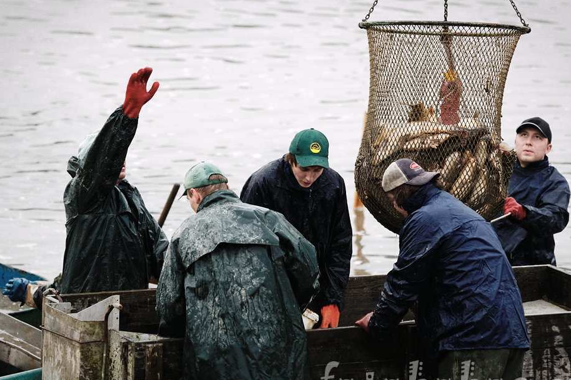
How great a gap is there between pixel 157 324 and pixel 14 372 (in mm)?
2184

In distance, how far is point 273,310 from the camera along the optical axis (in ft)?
26.8

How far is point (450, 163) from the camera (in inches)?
416

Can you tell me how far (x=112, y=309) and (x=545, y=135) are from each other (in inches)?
197

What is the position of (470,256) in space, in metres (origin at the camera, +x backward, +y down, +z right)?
(-8.58, 0.33, 0.91)

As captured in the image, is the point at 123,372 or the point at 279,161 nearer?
the point at 123,372

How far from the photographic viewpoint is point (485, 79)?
36.6 ft

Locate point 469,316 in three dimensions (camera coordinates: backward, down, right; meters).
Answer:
(-8.50, 0.62, 0.90)

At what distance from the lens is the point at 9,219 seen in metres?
23.3

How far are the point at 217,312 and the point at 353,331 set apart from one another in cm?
123

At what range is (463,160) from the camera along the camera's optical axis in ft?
34.8

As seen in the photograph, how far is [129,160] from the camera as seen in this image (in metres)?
29.3

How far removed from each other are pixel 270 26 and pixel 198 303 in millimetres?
46339

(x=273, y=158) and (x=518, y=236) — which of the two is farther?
(x=273, y=158)

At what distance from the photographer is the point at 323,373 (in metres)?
9.02

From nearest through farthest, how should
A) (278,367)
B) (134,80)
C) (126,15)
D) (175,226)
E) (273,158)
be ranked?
1. (278,367)
2. (134,80)
3. (175,226)
4. (273,158)
5. (126,15)

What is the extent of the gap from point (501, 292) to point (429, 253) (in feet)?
1.33

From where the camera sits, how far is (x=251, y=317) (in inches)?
318

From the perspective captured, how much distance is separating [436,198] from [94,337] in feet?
6.18

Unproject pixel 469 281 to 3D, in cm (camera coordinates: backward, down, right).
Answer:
(-853, 45, 90)

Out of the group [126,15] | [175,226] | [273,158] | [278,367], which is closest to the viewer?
[278,367]

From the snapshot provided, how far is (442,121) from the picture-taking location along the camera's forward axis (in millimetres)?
10817

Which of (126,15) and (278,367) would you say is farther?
(126,15)
